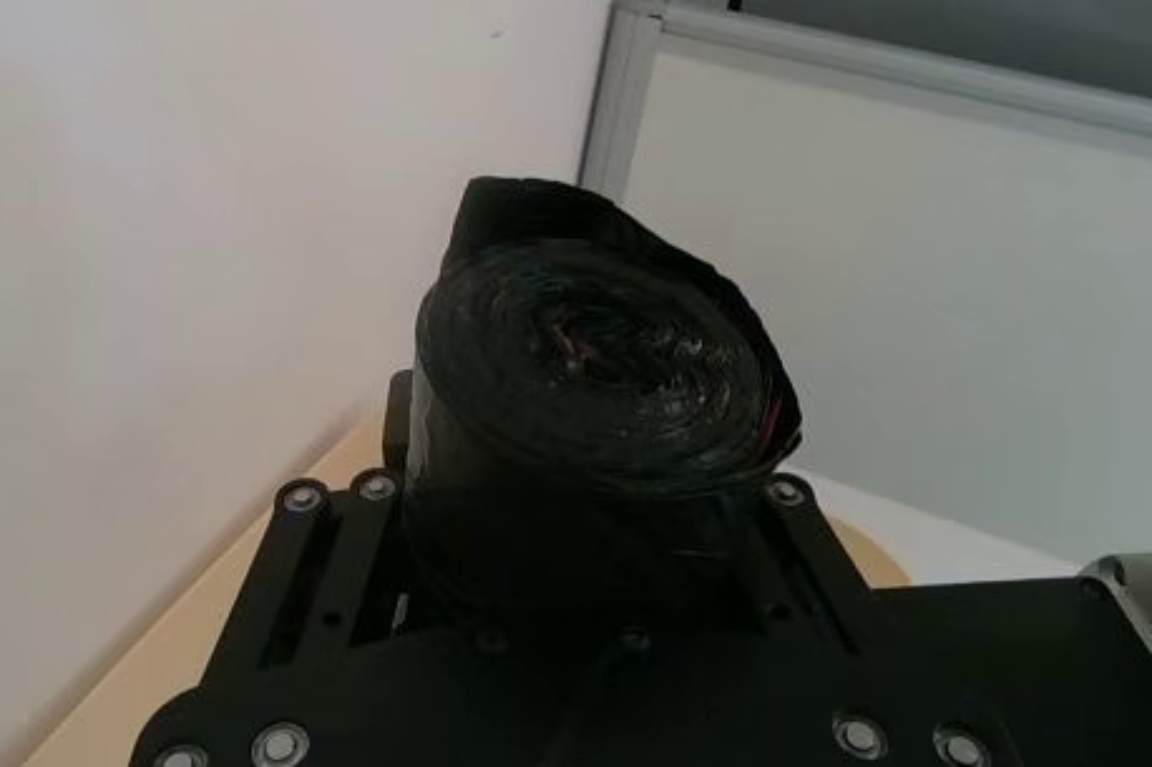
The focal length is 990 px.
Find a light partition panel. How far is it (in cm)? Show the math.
Position in the image: (964, 320)
Opposite edges: (918, 506), (1005, 72)
Size in the image = √((1005 − 918)² + (506 − 72)²) = 443 px
Physical size ≈ 33.7 cm
Depth = focal length × physical size ÷ size in the image = 990 × 33.7 ÷ 443 = 75.3 cm
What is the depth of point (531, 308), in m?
0.14
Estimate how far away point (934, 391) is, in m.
0.75
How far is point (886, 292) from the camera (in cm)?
73.9
